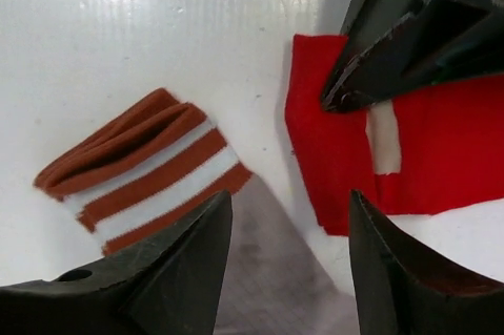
How far left/right must the TCP travel to sit in line with the red sock seen at [489, 138]?
(A) 98 mm right
(B) 98 mm left
Answer: A
I need the approach-axis distance from the fingertips to the red sock seen at [489, 138].
(A) 39 mm
(B) 56 mm
Answer: B
